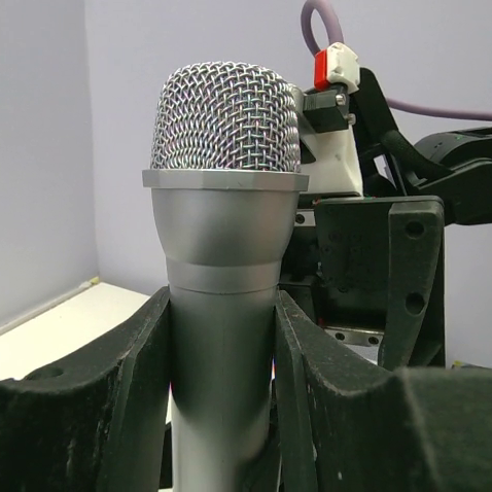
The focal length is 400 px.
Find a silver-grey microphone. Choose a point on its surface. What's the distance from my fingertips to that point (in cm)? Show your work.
Where the fingertips would meet: pixel (225, 300), depth ~ 14.9 cm
Silver-grey microphone: pixel (224, 180), depth ~ 10.6 cm
Ahead = object depth - fingertip depth = 10.6 - 14.9 = -4.3 cm
Right of the fingertips ~ 0.2 cm
Down from the fingertips ~ -3.7 cm
Total distance = sqrt(ahead**2 + right**2 + down**2) = sqrt((-4.3)**2 + 0.2**2 + (-3.7)**2) = 5.7 cm
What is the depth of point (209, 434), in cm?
12.7
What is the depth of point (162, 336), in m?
0.116
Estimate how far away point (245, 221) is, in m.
0.111
